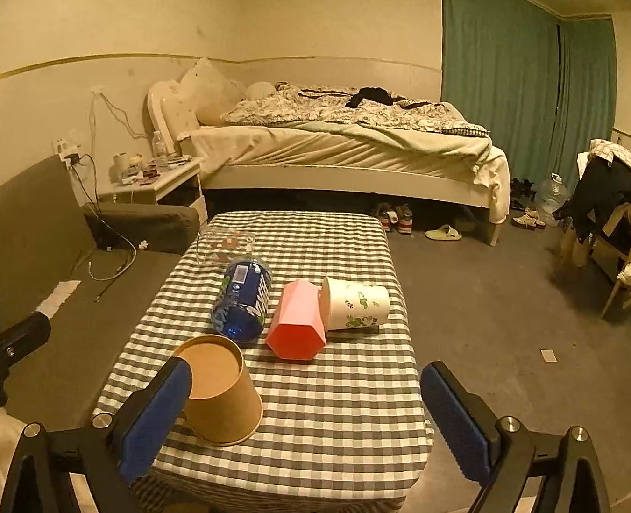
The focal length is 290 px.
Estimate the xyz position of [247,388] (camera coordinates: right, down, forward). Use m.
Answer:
(-0.061, 0.119, 0.237)

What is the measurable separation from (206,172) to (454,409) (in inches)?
66.76

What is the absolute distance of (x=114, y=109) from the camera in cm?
108.5

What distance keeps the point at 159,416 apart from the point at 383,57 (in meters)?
3.112

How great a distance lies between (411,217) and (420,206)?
171mm

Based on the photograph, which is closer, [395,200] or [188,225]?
[188,225]

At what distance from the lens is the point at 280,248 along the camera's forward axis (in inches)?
21.69

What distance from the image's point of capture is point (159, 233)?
923 millimetres

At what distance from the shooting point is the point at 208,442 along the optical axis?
9.24 inches

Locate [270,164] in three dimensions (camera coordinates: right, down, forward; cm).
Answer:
(-24.4, -50.6, 151.6)

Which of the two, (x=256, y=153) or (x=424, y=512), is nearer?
(x=424, y=512)

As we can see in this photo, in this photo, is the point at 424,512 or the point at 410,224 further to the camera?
the point at 410,224

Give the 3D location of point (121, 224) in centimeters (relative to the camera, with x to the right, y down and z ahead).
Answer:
(-74.1, -13.8, 92.1)

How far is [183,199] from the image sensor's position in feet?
4.839

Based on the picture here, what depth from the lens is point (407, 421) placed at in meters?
0.263

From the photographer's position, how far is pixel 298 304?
0.338m

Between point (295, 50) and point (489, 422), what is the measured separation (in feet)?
10.359

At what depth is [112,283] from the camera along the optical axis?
0.772 meters

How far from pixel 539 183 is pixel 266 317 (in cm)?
366.7

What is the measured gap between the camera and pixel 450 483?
0.548m

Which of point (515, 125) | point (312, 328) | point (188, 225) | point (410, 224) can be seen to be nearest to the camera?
point (312, 328)

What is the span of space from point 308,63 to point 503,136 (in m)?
2.219

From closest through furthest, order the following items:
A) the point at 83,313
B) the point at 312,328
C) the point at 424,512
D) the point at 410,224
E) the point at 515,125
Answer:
1. the point at 312,328
2. the point at 424,512
3. the point at 83,313
4. the point at 410,224
5. the point at 515,125
